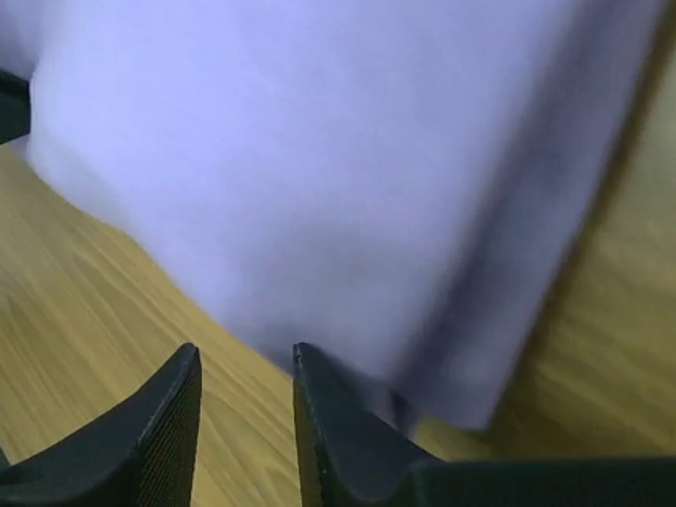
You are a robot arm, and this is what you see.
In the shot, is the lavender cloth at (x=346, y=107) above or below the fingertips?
Above.
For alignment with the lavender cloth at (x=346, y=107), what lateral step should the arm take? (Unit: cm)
Right: 2.4 cm.
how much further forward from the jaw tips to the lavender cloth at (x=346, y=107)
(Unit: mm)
36 mm.
